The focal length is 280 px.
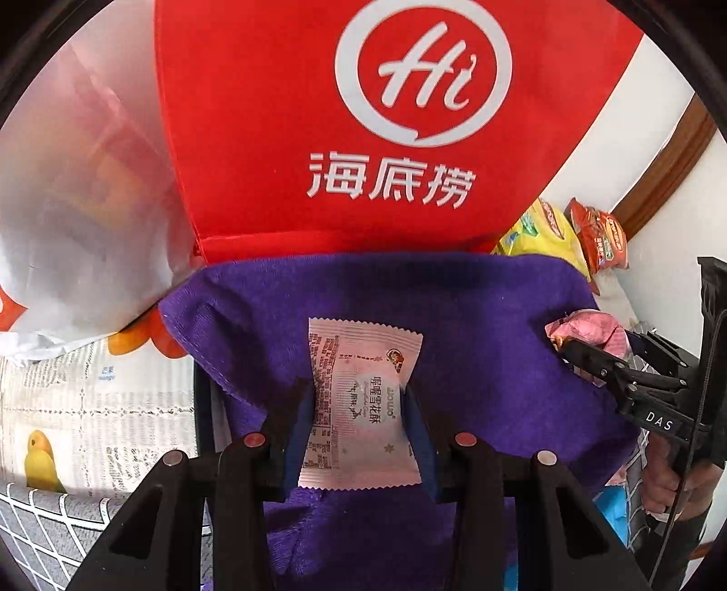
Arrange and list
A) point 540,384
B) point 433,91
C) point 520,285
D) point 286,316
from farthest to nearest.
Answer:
point 520,285 > point 540,384 > point 286,316 > point 433,91

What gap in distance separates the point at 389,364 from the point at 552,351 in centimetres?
18.2

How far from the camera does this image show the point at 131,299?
13.6 cm

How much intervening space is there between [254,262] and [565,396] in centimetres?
26.0

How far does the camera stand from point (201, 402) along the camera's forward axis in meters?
0.115

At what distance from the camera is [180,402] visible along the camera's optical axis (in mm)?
139

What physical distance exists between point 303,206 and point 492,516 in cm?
15.3

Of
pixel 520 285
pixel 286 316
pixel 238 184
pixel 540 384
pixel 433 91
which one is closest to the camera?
pixel 433 91

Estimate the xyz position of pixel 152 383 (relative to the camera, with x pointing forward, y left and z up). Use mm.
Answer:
(139, 131, -43)

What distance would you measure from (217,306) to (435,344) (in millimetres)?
140

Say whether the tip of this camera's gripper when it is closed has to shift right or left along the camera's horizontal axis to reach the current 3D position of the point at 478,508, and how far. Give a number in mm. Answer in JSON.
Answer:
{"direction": "right", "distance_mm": 27}

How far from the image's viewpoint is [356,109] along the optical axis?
0.316ft

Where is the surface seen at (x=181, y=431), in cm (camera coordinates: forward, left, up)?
(13.0, 10.4, -6.8)

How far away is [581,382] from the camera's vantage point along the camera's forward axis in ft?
0.627

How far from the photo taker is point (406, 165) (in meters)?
0.129

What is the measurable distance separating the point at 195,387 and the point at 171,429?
0.157ft

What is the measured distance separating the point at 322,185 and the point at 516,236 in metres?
0.189

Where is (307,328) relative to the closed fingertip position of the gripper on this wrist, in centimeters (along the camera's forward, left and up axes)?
(3.7, 3.1, 2.7)

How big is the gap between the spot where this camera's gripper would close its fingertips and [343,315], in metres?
0.058

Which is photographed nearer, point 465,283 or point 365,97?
point 365,97

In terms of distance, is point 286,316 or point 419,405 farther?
point 286,316

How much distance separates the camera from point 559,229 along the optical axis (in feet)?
0.863

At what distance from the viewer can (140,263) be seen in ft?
0.428

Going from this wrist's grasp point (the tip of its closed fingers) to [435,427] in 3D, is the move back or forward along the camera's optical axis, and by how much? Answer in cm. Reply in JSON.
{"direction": "back", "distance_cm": 5.1}

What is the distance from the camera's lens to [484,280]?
0.679 feet

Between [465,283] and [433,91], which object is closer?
[433,91]

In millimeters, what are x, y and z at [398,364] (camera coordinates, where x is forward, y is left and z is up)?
(118, -17, -21)
